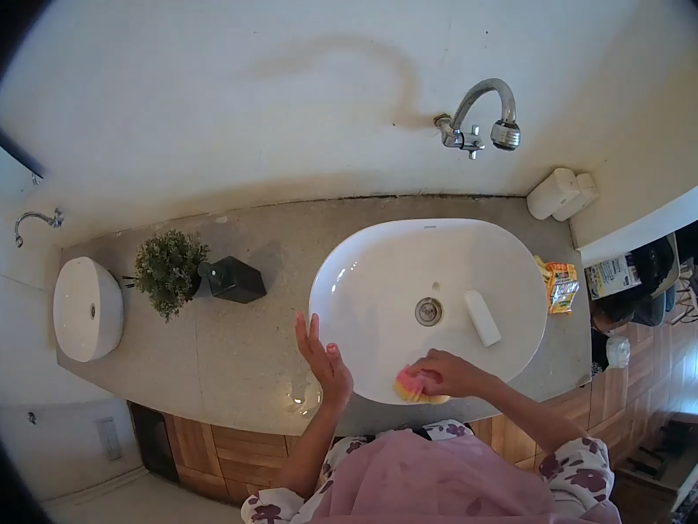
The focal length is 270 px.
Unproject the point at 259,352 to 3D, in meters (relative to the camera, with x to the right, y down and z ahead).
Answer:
(-0.225, 0.222, 0.616)

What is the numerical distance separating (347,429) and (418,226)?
509 millimetres

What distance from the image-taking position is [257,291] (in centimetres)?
60.6

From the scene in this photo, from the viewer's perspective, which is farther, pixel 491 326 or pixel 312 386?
pixel 312 386

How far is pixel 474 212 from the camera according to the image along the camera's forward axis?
0.65 m

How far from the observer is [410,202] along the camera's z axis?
0.68 meters

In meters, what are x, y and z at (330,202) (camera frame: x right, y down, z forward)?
(-0.049, -0.154, 0.692)

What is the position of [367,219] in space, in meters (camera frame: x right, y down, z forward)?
(0.046, -0.108, 0.679)

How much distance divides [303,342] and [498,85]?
461 mm

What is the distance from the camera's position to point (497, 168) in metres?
0.55

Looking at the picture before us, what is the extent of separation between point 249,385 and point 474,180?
0.76 metres

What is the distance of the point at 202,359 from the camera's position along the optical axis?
2.040ft

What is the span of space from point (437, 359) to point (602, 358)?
4.915 feet

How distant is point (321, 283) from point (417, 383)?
0.26 metres

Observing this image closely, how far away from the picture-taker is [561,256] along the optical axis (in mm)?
604

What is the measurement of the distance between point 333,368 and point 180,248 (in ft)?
1.31

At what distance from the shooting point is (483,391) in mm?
379

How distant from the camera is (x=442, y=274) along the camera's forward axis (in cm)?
57.7

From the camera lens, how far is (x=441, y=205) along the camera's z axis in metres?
0.67
